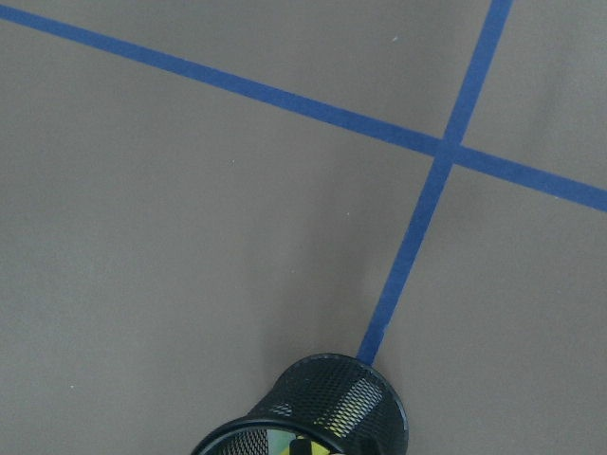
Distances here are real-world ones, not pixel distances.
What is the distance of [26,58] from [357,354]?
315mm

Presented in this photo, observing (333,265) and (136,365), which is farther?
(136,365)

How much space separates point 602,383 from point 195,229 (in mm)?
240

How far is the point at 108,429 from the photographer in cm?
30.6

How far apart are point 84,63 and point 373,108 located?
206mm

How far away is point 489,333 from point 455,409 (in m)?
0.046

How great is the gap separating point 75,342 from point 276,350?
0.153 metres

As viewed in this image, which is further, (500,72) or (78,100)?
(78,100)

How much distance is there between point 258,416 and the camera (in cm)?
18.1

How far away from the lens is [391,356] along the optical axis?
24.8 centimetres

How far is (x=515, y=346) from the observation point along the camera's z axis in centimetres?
22.8

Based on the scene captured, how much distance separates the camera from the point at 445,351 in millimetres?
239

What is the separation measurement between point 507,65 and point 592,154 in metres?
0.061

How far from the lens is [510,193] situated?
0.228m

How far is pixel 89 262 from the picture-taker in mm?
308

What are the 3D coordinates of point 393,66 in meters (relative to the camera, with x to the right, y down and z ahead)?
(0.050, -0.090, 0.244)

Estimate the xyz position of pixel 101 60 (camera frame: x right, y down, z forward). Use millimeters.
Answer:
(-139, -117, 302)

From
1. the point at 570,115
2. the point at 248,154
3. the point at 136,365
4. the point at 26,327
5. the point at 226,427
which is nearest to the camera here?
the point at 226,427

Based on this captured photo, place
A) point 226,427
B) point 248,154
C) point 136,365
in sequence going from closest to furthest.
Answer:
point 226,427
point 248,154
point 136,365

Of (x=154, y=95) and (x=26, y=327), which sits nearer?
(x=154, y=95)

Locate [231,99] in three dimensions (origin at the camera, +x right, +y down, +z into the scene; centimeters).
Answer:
(-4.4, -8.1, 27.3)

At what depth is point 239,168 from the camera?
273 mm

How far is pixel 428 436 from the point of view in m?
0.242
